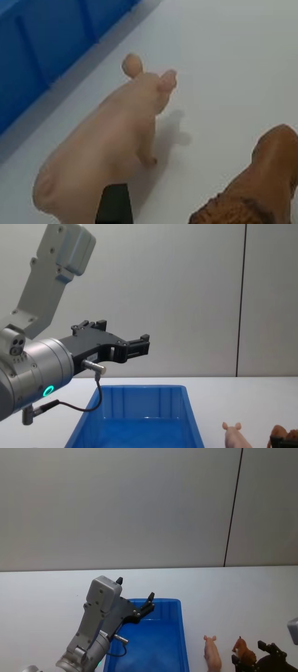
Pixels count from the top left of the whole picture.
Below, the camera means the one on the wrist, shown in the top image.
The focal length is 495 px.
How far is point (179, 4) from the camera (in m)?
0.357
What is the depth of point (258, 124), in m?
0.276
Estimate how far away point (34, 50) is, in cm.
26.6
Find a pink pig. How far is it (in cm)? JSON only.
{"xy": [101, 155], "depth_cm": 20.8}
